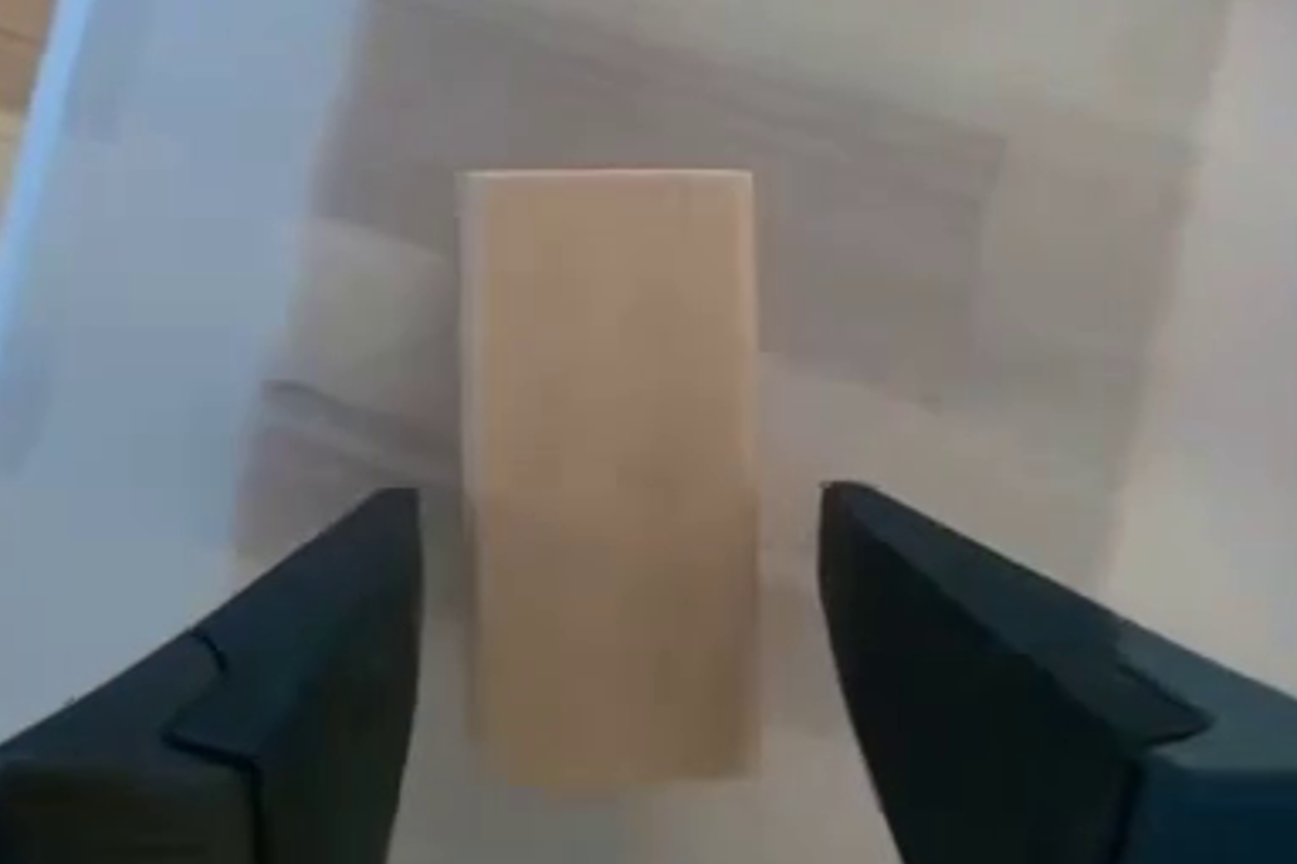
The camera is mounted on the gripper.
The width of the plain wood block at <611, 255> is 2.8 cm.
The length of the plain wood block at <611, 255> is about 6.1 cm.
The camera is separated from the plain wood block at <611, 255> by 10.9 cm.
